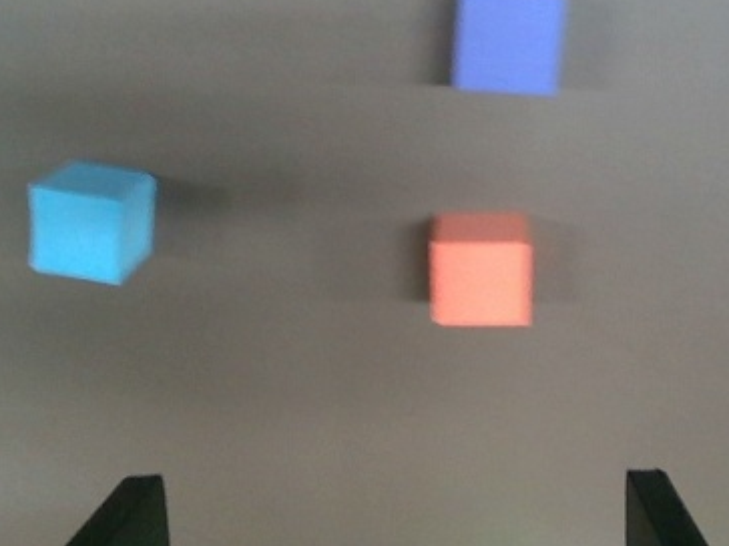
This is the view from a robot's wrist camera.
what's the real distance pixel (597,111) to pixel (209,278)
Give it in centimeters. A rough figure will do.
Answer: About 31 cm
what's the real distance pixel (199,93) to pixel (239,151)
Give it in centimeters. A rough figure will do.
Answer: About 5 cm
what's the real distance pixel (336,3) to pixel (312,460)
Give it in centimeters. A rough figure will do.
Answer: About 37 cm
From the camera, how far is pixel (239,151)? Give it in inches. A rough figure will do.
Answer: About 22 in
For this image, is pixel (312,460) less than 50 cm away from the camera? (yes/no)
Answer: No
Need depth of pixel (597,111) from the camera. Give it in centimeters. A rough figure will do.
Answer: About 52 cm
